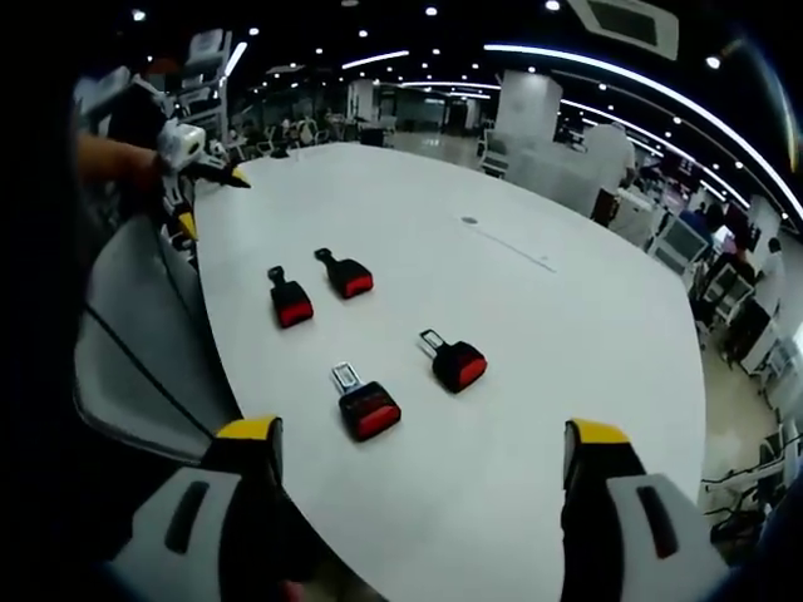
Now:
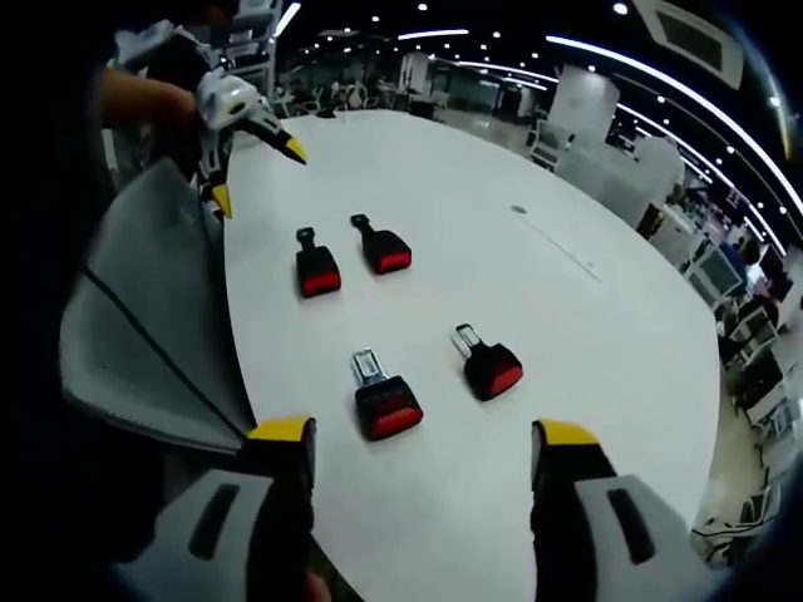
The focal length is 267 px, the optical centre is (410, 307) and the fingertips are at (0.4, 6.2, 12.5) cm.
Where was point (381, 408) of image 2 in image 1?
[362, 411]
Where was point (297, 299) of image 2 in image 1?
[277, 329]
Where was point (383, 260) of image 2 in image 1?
[348, 285]
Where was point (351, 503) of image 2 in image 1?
[350, 500]
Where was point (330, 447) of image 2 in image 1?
[323, 452]
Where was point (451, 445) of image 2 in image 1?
[430, 436]
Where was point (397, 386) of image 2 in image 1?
[374, 391]
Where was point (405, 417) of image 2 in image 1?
[385, 414]
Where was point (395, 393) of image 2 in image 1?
[374, 396]
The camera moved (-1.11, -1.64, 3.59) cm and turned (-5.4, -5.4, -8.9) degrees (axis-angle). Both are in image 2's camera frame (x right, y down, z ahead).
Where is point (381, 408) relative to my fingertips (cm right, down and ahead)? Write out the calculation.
Same point in image 1: (362, 411)
Lens distortion: small
Without the rotation = (362, 411) rotated by (5.4, 5.4, 8.9) degrees = (376, 375)
Parallax in y = 375 - 408 = -33 px
Pixels from centre = 375 - 307 = 68 px
Depth = (focal length · move down - pixels from centre · move ahead) / parallax = (267 · (-1.64) - 68 · 3.59) / (-33) = (-437.88 - 244.12) / (-33) = -682 / (-33) = 20.7 cm
Right of the camera ≈ -2.4 cm
Down from the camera ≈ 8.3 cm
Offset = (right, down, depth) - fingertips = (-2.4, 8.3, 20.7) - (0.4, 6.2, 12.5) = (-2.8, 2.1, 8.2) cm
Between the fingers? no
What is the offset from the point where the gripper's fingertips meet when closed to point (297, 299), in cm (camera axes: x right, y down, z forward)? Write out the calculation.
Same point in image 1: (277, 329)
Lens distortion: too large to triangulate
Depth ≈ 30.5 cm
Right of the camera ≈ -13.7 cm
Down from the camera ≈ -1.0 cm
Offset = (right, down, depth) - fingertips = (-13.7, -1.0, 30.5) - (0.4, 6.2, 12.5) = (-14.1, -7.2, 18.0) cm
Between the fingers? no
